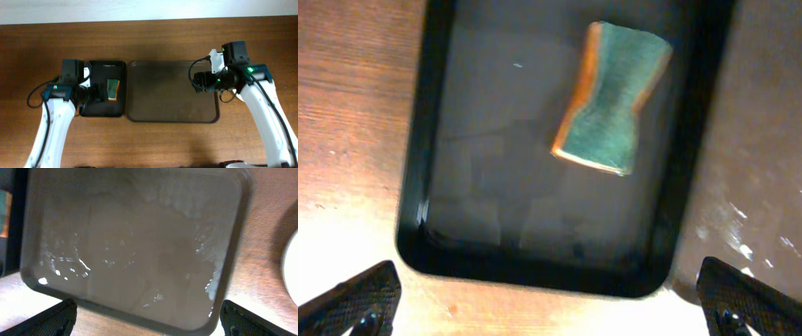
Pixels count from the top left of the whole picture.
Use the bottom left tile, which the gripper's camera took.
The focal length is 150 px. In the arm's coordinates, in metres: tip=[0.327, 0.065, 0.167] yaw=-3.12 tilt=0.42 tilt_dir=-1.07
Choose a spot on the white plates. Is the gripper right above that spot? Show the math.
White plates: pixel (293, 268)
Going straight down, the gripper lands at: (168, 265)
Offset right in the picture ≈ 0.188 m
Offset up in the picture ≈ 0.002 m
Picture right, in the arm's axes = (cos(yaw), sin(yaw)) = (cos(-3.12), sin(-3.12)) = (-1.000, -0.022)
Picture up, in the arm's axes = (-sin(yaw), cos(yaw)) = (0.022, -1.000)
Move = offset right × picture right + offset up × picture up = 0.188 × (-1.000, -0.022) + 0.002 × (0.022, -1.000) = (-0.188, -0.006) m
New position = tip + move = (0.327, 0.065) + (-0.188, -0.006) = (0.139, 0.059) m
Distance to move = √((-0.188)² + (-0.006)²) = 0.188 m
Lined up (within 0.02 m)? 0.188 ≥ 0.02, so no
